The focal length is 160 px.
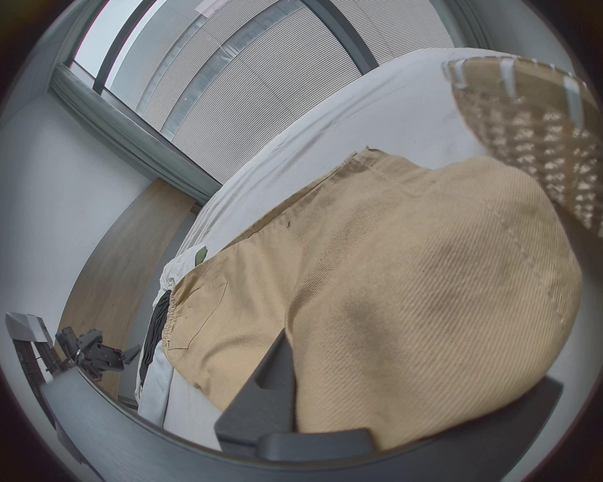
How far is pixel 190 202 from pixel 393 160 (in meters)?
1.470

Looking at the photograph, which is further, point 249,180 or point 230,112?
point 230,112

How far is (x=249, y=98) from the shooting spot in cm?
81.5

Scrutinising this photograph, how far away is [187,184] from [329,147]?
4.214 ft

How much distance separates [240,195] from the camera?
50.9 centimetres

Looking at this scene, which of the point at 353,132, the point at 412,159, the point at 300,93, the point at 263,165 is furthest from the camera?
the point at 300,93

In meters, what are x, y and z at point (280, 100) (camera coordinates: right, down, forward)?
(-0.129, -0.907, 0.834)

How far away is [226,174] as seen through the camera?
3.844 ft

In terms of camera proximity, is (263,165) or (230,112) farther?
(230,112)

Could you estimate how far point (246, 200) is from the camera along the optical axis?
43.2 centimetres

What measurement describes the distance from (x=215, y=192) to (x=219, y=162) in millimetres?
243

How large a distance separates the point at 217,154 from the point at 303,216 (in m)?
1.264

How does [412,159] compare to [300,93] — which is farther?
[300,93]

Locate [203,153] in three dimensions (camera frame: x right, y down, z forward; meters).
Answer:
(-0.751, -0.682, 1.046)

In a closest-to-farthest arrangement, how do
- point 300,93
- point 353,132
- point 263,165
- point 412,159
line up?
point 412,159 → point 353,132 → point 263,165 → point 300,93

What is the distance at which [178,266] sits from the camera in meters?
0.456

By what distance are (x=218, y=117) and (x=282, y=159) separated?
0.937 metres

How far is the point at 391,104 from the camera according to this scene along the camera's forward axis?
0.228 m

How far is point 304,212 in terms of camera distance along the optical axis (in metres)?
0.179

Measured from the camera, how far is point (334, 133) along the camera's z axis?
30.2cm

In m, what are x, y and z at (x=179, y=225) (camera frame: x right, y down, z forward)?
(-0.894, -0.119, 1.020)

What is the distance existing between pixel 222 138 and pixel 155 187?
2.115 ft

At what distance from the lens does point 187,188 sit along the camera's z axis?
1103mm
